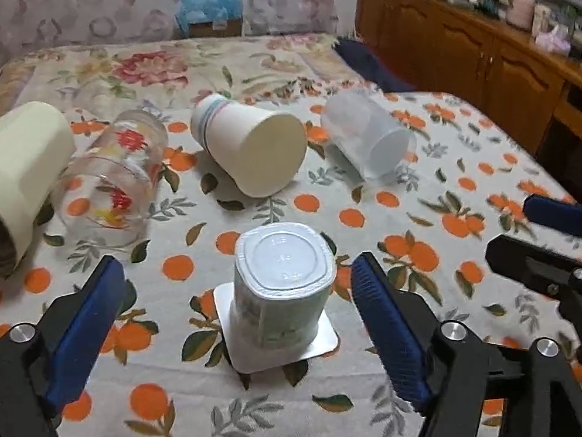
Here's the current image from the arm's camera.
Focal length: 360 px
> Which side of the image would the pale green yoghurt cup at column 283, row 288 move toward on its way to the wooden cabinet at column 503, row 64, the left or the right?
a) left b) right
b
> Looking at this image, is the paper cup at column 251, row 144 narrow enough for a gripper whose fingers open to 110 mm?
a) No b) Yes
b
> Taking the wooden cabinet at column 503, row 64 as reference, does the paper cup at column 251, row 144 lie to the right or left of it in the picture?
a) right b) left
b
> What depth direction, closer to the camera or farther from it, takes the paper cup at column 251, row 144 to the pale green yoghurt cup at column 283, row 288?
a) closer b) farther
a
